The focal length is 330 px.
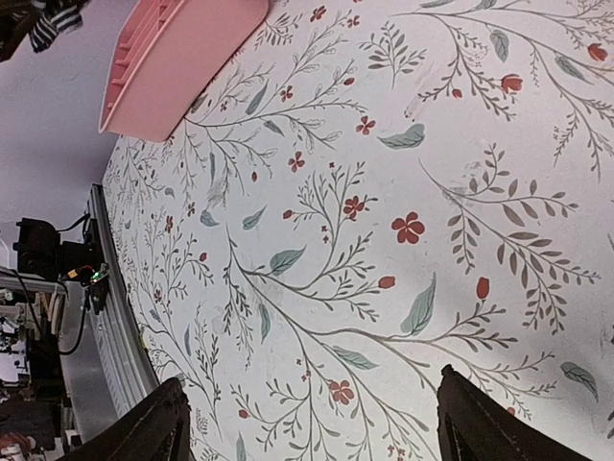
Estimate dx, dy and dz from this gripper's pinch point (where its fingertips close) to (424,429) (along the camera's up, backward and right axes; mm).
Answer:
(-45, -38, 55)

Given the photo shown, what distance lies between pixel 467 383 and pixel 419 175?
108 mm

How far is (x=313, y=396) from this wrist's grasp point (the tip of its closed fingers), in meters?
0.095

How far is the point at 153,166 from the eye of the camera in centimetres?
38.0

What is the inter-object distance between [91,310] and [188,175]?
37.9 centimetres

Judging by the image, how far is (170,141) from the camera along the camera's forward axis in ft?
1.186

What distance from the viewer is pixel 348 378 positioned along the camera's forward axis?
0.540ft

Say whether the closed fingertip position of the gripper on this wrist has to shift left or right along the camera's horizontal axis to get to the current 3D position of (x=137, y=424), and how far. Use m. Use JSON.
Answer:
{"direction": "left", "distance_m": 0.044}

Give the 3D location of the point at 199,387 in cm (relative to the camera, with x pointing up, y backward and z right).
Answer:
(-13.6, -24.8, -9.4)

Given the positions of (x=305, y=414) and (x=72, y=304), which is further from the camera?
(x=72, y=304)

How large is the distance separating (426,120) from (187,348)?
26.0 centimetres

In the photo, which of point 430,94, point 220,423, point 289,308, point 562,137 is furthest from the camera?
point 220,423

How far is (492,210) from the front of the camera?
13.3 centimetres

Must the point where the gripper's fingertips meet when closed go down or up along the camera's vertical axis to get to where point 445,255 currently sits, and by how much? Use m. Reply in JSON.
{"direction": "up", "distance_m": 0.040}

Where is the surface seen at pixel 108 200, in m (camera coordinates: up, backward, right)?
(0.050, -0.501, -0.351)

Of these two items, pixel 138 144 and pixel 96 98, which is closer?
pixel 138 144

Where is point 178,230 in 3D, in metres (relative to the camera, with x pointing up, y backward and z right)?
(-0.001, -0.306, -0.128)

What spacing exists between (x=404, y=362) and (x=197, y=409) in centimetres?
19.9

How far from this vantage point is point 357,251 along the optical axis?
0.575ft

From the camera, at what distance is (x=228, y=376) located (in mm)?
225

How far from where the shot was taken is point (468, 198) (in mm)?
141

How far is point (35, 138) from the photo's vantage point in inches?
19.19

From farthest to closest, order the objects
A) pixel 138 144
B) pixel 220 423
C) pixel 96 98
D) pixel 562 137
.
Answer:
1. pixel 96 98
2. pixel 138 144
3. pixel 220 423
4. pixel 562 137

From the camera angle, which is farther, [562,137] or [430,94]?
[430,94]

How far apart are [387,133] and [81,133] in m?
0.651

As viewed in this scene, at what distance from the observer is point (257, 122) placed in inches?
9.96

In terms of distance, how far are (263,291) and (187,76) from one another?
0.802ft
